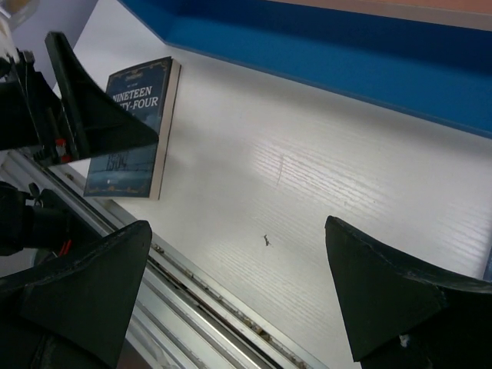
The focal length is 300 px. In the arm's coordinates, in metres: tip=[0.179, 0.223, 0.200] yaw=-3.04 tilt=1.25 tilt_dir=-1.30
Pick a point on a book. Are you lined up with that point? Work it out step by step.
Book: at (144, 88)
Going straight down, the gripper lands at: (326, 257)
Error right in the image ~ -0.233 m
Error up in the image ~ 0.255 m
Image right, in the arm's axes = (cos(yaw), sin(yaw)) = (cos(-3.04), sin(-3.04)) = (-0.995, -0.101)
Image up, in the arm's axes = (-sin(yaw), cos(yaw)) = (0.101, -0.995)
Move = error right * image right + error up * image up = -0.233 * (-0.995, -0.101) + 0.255 * (0.101, -0.995) = (0.258, -0.230) m
Target = tip + move = (0.179, 0.223) + (0.258, -0.230) = (0.437, -0.007) m
Distance to move = sqrt(0.258**2 + (-0.230)**2) = 0.346 m
Lined up (within 0.02 m)? 0.346 >= 0.02, so no
